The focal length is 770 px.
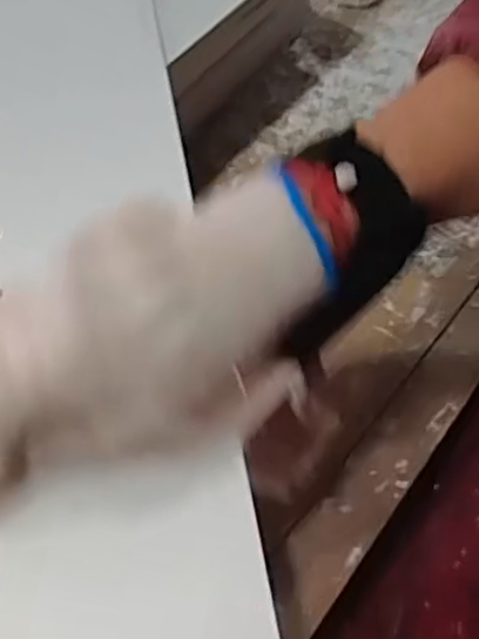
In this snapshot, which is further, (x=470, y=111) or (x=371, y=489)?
(x=371, y=489)

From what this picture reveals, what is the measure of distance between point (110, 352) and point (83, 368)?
10mm

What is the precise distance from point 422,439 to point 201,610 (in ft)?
0.69

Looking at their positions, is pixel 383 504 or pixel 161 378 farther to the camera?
pixel 383 504

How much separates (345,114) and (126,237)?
35.2 centimetres

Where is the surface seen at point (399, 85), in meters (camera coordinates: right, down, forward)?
(0.121, -0.176, 0.594)

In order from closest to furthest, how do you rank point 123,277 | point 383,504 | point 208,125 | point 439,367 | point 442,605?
1. point 123,277
2. point 442,605
3. point 383,504
4. point 439,367
5. point 208,125

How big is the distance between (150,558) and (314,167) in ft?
0.50

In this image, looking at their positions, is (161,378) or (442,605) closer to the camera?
(161,378)

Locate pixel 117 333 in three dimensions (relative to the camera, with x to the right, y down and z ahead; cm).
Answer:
(-4.0, 0.5, 25.1)

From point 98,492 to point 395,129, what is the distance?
17.2cm

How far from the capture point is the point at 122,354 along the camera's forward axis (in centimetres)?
25.3

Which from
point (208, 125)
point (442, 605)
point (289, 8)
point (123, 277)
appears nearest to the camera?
point (123, 277)

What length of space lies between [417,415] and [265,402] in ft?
0.60

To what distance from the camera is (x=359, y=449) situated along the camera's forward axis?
436mm

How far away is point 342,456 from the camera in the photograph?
1.416ft

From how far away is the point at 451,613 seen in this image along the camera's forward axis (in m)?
0.36

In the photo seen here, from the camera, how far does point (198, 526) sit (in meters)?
0.28

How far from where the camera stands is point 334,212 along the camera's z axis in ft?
0.87

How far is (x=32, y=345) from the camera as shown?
0.826 ft

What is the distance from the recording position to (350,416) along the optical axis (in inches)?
17.44

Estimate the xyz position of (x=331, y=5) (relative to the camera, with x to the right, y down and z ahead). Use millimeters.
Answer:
(73, -248, 624)

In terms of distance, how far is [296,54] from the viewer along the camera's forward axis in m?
0.60
